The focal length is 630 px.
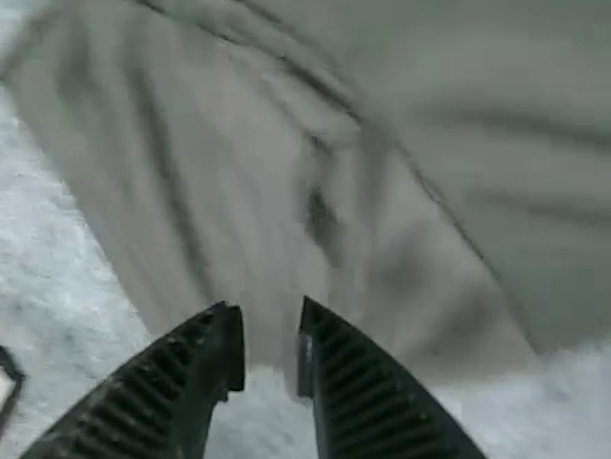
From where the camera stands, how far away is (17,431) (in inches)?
9.37

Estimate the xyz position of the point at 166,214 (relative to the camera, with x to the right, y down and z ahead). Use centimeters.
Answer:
(-4.2, -0.5, 18.6)

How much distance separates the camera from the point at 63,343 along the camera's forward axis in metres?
0.21

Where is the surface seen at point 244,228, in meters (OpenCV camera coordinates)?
(-0.018, 0.000, 0.186)

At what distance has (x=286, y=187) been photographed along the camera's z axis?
0.18 m

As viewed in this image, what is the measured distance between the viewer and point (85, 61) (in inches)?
6.54

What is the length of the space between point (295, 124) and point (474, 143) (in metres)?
0.05

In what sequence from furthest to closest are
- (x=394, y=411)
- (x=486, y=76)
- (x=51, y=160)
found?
(x=51, y=160) > (x=486, y=76) > (x=394, y=411)

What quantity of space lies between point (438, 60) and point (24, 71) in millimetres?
109

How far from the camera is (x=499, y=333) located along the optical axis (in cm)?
19.5

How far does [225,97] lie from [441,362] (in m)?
0.11

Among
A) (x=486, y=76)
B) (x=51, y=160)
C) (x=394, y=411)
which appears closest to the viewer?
(x=394, y=411)

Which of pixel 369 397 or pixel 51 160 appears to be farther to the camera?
pixel 51 160

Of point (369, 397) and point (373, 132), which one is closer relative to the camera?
point (369, 397)

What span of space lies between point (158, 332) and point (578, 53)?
146mm

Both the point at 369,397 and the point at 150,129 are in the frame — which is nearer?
the point at 369,397

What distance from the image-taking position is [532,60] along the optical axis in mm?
157

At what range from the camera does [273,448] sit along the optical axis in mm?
231

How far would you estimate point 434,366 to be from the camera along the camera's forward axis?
0.20 meters

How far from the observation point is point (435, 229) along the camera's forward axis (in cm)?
18.0

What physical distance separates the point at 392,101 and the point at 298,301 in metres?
0.07

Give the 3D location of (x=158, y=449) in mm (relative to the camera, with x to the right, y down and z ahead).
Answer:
(-22, 33, 92)

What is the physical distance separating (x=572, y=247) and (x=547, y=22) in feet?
0.20
